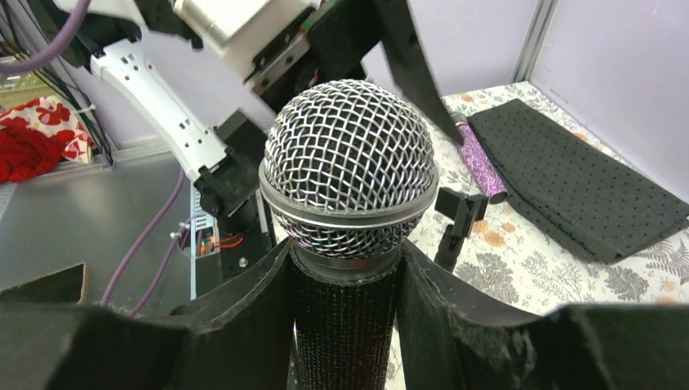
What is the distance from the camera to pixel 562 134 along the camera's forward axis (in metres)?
0.72

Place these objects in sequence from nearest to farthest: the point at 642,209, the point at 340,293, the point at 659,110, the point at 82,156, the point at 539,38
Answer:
the point at 340,293 < the point at 642,209 < the point at 659,110 < the point at 82,156 < the point at 539,38

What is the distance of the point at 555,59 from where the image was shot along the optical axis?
83.2 cm

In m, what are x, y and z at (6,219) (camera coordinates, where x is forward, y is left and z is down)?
(0.644, 0.616, 0.044)

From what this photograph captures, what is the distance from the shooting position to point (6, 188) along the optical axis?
27.44 inches

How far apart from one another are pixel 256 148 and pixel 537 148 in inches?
26.03

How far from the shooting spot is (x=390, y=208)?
0.09 m

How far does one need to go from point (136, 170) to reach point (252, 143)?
0.64 m

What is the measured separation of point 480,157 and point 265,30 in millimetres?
566

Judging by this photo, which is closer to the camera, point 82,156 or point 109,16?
point 109,16

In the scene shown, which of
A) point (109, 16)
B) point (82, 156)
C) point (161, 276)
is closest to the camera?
point (109, 16)

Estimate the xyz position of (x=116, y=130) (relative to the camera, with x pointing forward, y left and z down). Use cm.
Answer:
(74.3, 48.1, -13.7)

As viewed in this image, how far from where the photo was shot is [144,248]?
590 mm

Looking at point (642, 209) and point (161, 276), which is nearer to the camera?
point (161, 276)

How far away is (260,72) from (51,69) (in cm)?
64.4

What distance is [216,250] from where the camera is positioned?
579mm

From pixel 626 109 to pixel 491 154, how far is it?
291 millimetres

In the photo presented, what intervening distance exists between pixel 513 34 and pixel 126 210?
93.8cm

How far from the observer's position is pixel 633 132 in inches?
27.15

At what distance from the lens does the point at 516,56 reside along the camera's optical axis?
0.90 meters

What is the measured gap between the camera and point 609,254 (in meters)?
0.51

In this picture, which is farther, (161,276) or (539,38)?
(539,38)

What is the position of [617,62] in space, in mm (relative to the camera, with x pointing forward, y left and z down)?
(691, -542, -263)
